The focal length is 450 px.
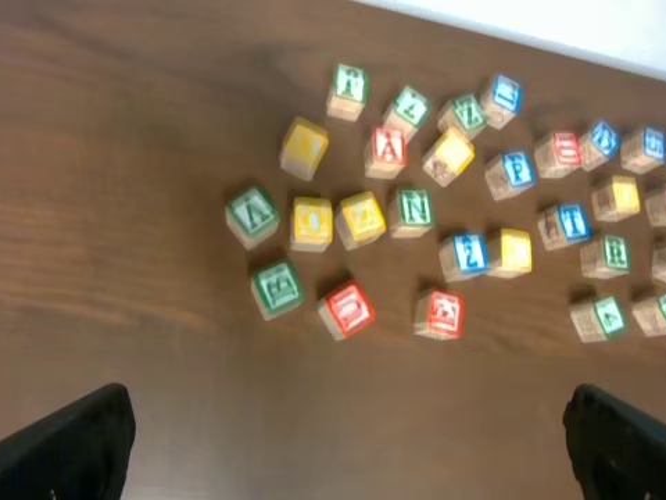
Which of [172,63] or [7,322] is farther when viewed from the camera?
[172,63]

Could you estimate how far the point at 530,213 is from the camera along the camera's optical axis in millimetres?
448

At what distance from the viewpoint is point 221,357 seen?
345 millimetres

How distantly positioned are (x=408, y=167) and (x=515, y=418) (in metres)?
0.245

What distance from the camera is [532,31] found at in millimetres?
501

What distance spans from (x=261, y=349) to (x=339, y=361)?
6.3 cm

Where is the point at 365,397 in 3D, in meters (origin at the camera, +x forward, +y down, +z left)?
(0.362, 0.119, -0.026)

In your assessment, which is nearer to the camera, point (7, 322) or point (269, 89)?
point (7, 322)

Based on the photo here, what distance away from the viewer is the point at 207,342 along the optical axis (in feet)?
1.135

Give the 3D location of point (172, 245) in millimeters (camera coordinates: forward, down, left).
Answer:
(360, -4, 126)

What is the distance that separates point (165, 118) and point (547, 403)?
41.7 cm

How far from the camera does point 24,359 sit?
1.035 ft

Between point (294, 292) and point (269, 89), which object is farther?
point (269, 89)

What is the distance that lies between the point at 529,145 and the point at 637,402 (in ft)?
0.902

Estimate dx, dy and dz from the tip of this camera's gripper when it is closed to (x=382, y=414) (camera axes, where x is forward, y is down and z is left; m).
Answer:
(0.266, 0.099, -0.038)

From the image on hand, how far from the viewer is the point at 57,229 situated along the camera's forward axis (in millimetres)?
343

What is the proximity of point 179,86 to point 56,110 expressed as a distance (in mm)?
99

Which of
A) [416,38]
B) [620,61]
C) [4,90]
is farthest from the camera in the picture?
[620,61]

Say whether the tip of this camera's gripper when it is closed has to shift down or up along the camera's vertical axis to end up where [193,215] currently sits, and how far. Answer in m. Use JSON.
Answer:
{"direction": "up", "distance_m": 0.061}

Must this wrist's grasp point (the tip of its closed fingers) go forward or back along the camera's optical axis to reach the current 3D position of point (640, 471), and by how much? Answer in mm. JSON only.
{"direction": "back", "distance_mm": 24}

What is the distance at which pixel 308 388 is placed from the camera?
35.4 cm

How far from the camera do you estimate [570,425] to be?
0.093 meters

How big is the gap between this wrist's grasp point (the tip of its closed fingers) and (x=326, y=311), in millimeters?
257

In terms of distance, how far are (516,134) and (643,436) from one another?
45.4 centimetres

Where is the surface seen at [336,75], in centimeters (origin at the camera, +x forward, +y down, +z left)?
(40.4, -15.6, -0.3)

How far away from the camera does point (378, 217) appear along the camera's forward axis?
374 mm

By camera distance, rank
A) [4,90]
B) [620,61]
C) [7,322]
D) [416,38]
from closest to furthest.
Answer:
[7,322], [4,90], [416,38], [620,61]
